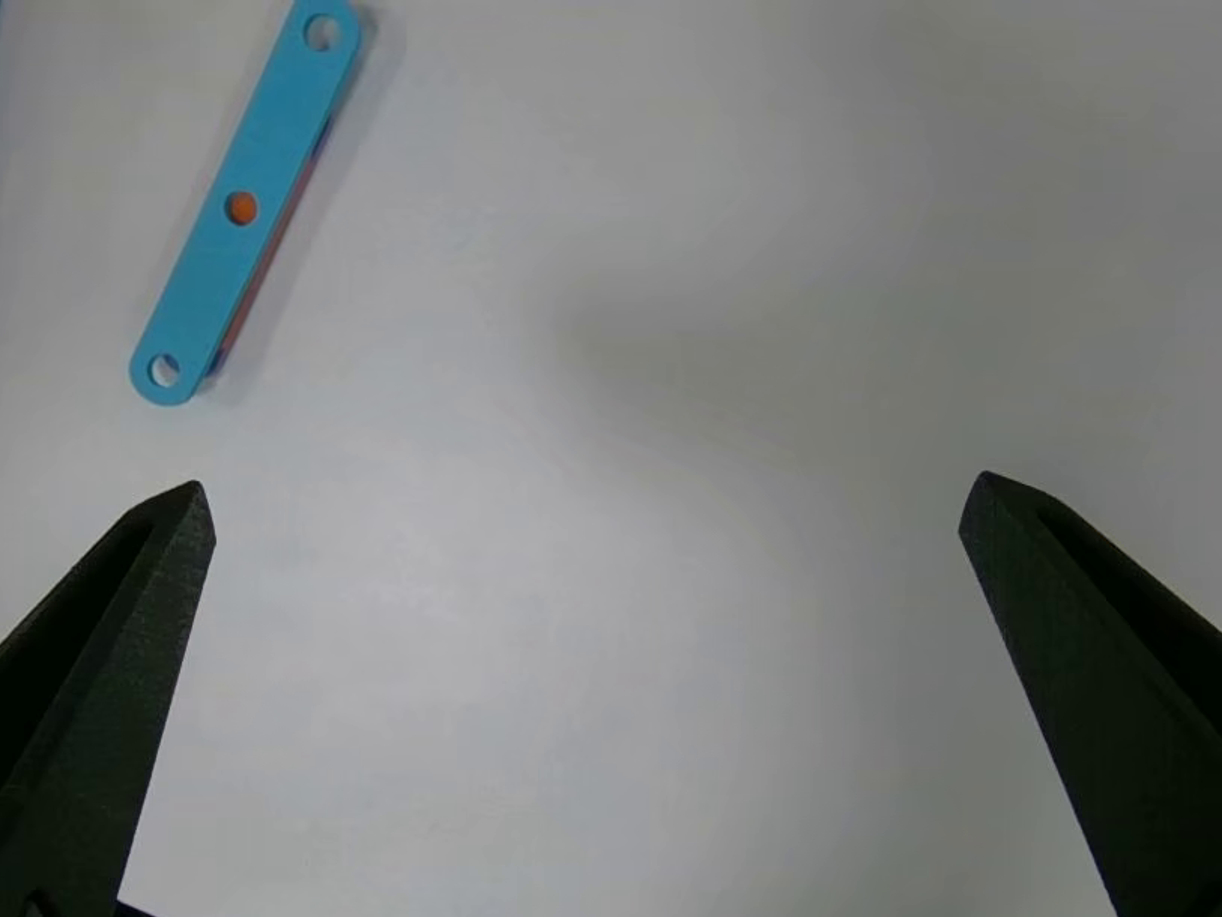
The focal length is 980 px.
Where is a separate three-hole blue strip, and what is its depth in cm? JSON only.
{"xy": [301, 84], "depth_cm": 26.0}
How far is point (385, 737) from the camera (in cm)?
30.5
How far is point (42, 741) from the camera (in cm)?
8.3
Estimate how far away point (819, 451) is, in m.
0.28
